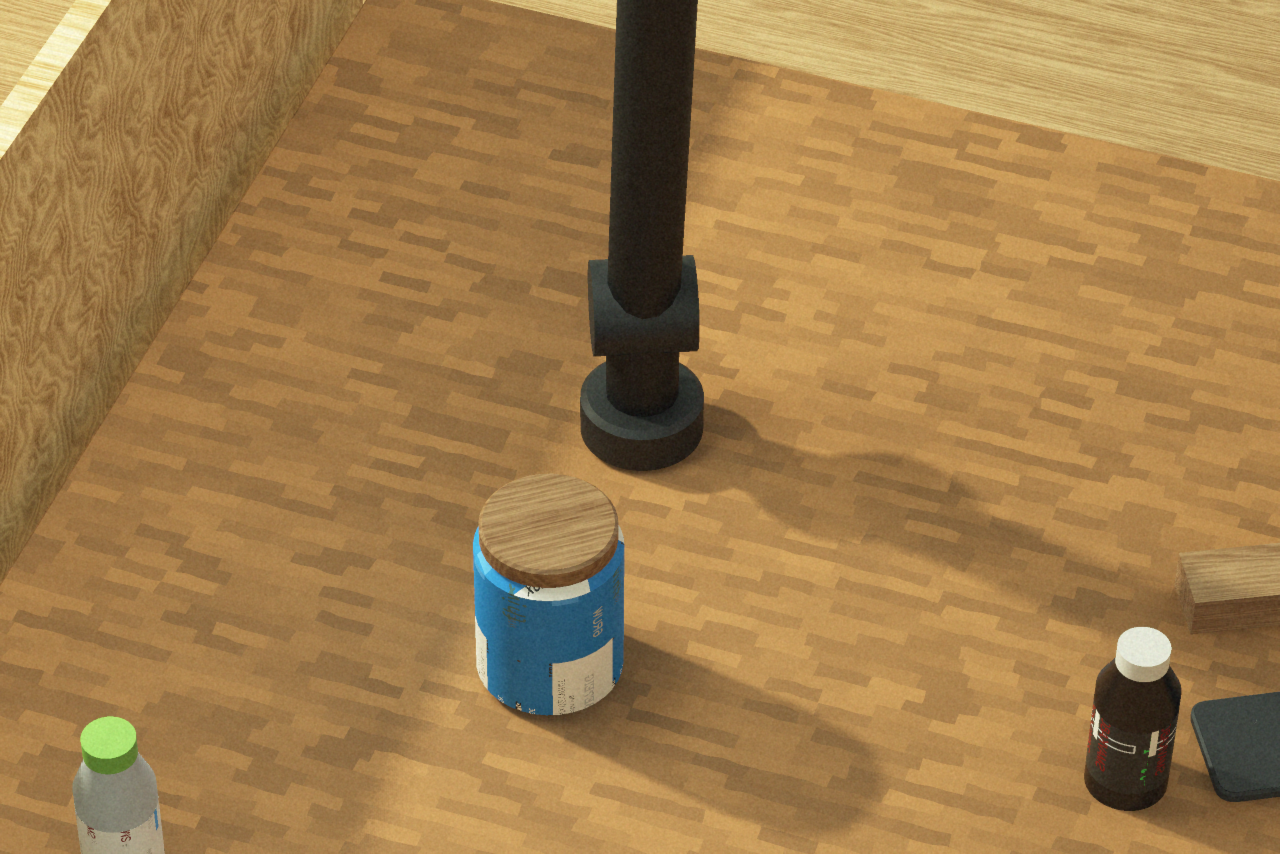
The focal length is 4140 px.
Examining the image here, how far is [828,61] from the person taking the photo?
4098 mm

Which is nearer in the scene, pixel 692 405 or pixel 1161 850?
pixel 1161 850

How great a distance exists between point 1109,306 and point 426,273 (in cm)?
44.3

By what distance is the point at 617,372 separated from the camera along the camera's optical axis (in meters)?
2.528

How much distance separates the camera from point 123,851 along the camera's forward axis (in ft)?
7.439

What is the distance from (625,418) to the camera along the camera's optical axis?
2546 mm

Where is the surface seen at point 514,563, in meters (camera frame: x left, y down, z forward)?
(0.071, 0.077, 2.336)

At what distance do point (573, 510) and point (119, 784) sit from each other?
1.020ft

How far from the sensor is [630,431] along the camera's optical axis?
2539 millimetres

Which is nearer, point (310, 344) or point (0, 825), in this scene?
point (0, 825)

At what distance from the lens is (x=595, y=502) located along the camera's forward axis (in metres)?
2.370

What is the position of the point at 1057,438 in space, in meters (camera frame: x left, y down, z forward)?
(-0.261, 0.007, 2.586)

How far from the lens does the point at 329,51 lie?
290.2 centimetres

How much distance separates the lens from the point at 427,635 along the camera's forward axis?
2464 millimetres

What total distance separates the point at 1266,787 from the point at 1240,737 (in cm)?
3.9

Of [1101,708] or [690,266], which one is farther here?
[690,266]

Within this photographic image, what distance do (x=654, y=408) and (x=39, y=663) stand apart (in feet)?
1.332

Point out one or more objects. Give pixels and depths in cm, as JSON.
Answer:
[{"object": "bottle", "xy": [115, 793], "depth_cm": 224.1}]
